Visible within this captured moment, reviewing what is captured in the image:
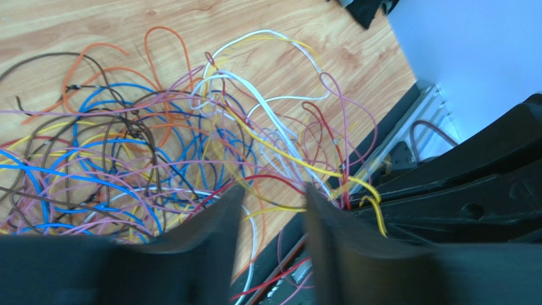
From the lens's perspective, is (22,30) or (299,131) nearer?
(22,30)

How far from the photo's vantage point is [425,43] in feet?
1.80

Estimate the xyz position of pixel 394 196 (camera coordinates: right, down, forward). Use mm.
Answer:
(70, 24, 159)

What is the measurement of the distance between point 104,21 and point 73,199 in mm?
155

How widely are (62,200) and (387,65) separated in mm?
499

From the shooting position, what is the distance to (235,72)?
1.010 feet

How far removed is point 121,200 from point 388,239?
21.5 centimetres

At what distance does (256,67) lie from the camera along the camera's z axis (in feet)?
1.07

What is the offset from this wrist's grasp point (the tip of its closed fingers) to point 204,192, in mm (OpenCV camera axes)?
(-66, 16, 110)

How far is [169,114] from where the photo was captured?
10.10 inches

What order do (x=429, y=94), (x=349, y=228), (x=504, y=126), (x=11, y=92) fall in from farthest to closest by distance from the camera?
(x=429, y=94)
(x=11, y=92)
(x=504, y=126)
(x=349, y=228)

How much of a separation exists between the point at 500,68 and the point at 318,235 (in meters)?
0.60

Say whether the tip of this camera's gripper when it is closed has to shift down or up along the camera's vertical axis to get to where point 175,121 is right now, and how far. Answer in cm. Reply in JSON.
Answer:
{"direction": "up", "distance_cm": 5.1}

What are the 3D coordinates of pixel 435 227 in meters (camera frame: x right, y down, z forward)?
(0.089, 0.040, 0.152)

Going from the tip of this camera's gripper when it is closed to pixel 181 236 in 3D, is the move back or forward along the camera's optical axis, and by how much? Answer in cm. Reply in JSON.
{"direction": "back", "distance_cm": 7.4}

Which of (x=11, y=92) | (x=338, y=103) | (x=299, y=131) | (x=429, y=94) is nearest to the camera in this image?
(x=11, y=92)

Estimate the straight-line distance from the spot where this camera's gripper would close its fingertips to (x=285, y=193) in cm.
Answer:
17.6

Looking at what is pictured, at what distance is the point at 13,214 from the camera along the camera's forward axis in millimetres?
186

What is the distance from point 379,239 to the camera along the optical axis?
0.244 ft

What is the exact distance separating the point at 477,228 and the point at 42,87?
302 millimetres

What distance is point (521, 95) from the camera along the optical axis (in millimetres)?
508

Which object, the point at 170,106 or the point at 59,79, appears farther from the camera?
the point at 170,106

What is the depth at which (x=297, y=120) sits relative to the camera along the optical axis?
0.35 meters

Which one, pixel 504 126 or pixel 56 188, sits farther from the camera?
pixel 56 188

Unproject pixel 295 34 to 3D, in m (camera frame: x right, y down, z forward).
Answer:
(0.028, -0.164, 0.370)

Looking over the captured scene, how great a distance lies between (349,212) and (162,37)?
237 mm

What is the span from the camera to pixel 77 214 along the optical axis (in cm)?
20.4
